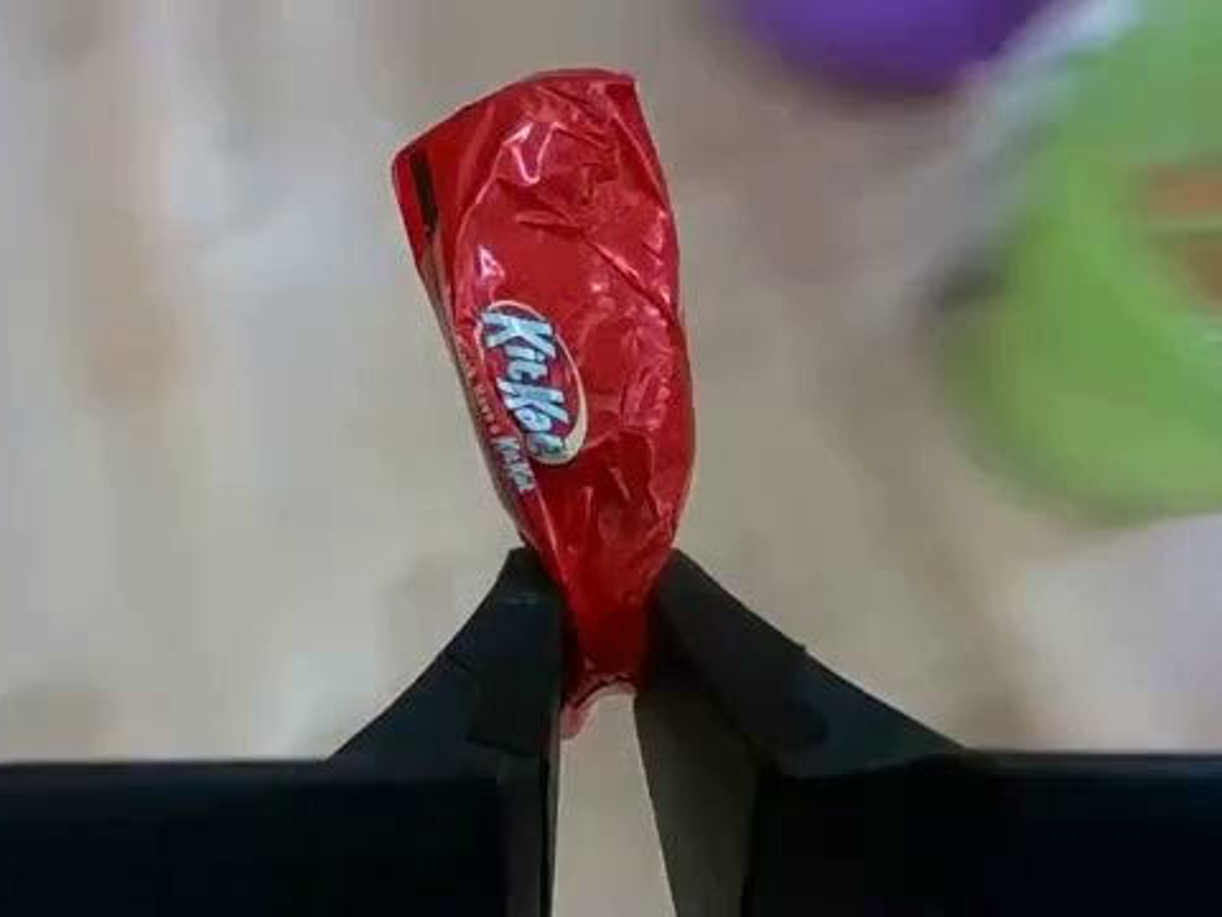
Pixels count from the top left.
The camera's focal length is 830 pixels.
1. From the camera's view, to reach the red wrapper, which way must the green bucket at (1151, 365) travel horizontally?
left
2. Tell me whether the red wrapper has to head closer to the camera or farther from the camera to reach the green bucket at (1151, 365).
farther
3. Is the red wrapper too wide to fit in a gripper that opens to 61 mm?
no
